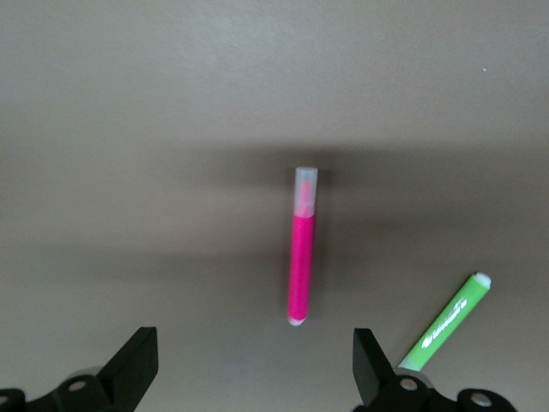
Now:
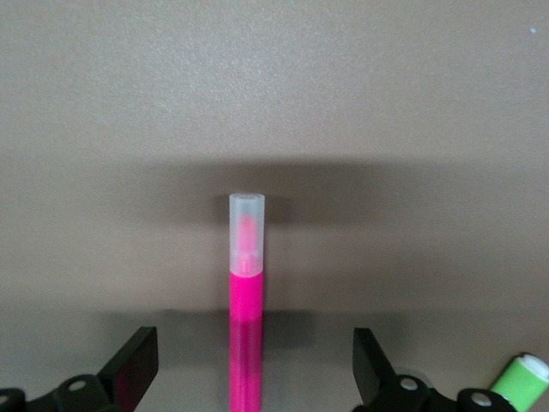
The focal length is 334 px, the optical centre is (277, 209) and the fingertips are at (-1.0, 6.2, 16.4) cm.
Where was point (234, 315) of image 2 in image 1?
[296, 242]
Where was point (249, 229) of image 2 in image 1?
[308, 189]
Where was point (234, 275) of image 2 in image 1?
[296, 216]
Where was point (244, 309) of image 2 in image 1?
[302, 237]
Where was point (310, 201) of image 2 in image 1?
[344, 172]
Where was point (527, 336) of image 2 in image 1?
[478, 261]
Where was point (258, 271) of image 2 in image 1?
[312, 214]
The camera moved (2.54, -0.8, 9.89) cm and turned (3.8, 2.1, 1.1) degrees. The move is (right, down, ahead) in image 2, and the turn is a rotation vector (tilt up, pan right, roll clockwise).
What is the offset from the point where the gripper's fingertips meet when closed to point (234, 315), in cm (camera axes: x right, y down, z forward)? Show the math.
Match in image 1: (296, 242)
Lens distortion: small
Without the rotation = (296, 242) rotated by (-3.8, -2.1, -1.1) degrees = (285, 264)
Shift in x = 285 − 234 = 51 px
Pixels from centre = 285 − 277 = 8 px
Depth = (focal length × move right − pixels from centre × move ahead) ÷ shift = (334 × 2.54 − 8 × 9.89) ÷ 51 = (848.36 − 79.12) ÷ 51 = 769.24 ÷ 51 = 15.1 cm
Right of the camera = (x − centre x) × depth ÷ focal length = (234 − 277) × 15.1 ÷ 334 = -1.9 cm
Down from the camera = (y − centre y) × depth ÷ focal length = (315 − 209) × 15.1 ÷ 334 = 4.8 cm
Offset = (right, down, depth) − fingertips = (-1.9, 4.8, 15.1) − (-1.0, 6.2, 16.4) = (-0.9, -1.4, -1.3) cm
Would the fingertips close on that exact spot? maybe
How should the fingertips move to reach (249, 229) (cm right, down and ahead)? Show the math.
Match in image 1: (308, 189)
Lens distortion: small
Without the rotation = (308, 189) rotated by (-3.8, -2.1, -1.1) degrees = (295, 211)
Shift in x = 295 − 249 = 46 px
Pixels from centre = 295 − 277 = 18 px
Depth = (focal length × move right − pixels from centre × move ahead) ÷ shift = (334 × 2.54 − 18 × 9.89) ÷ 46 = (848.36 − 178.02) ÷ 46 = 670.34 ÷ 46 = 14.6 cm
Right of the camera = (x − centre x) × depth ÷ focal length = (249 − 277) × 14.6 ÷ 334 = -1.2 cm
Down from the camera = (y − centre y) × depth ÷ focal length = (229 − 209) × 14.6 ÷ 334 = 0.9 cm
Offset = (right, down, depth) − fingertips = (-1.2, 0.9, 14.6) − (-1.0, 6.2, 16.4) = (-0.2, -5.3, -1.8) cm
Would the fingertips close on that exact spot? no
